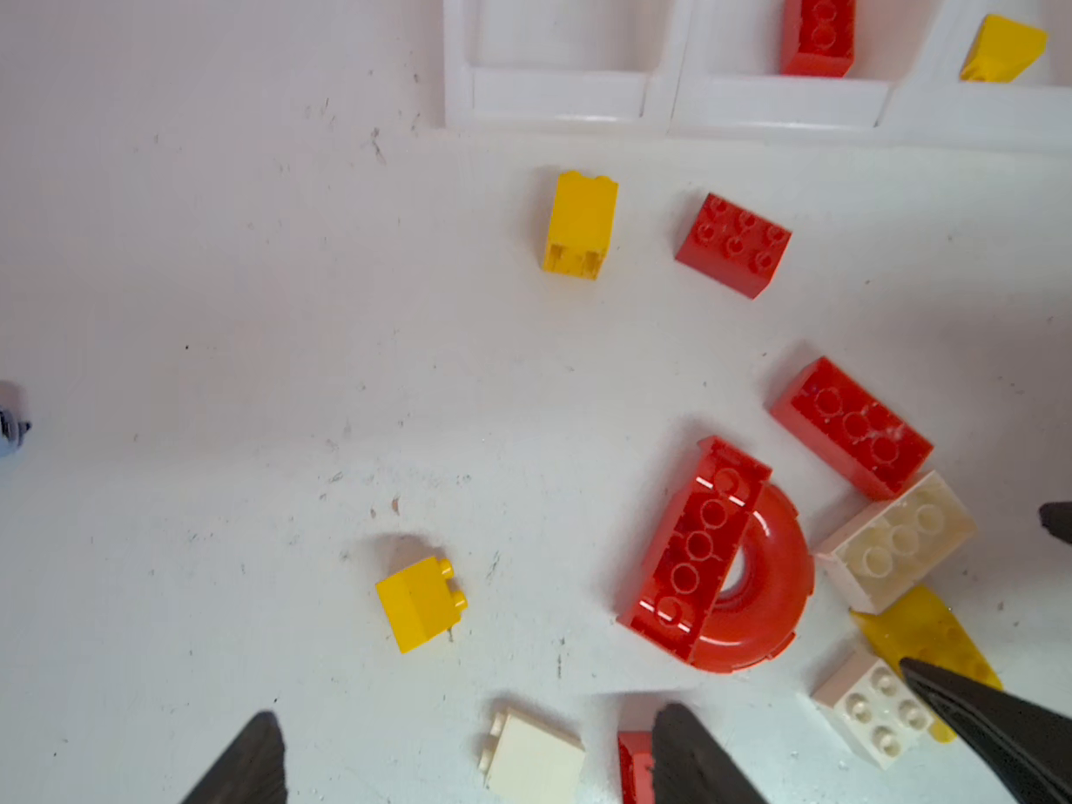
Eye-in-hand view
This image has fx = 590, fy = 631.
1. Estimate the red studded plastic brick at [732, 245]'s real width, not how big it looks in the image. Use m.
0.047 m
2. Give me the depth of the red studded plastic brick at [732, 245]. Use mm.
307 mm
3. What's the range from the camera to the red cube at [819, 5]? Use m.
0.328 m
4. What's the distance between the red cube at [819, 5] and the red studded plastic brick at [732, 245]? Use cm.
14.6 cm
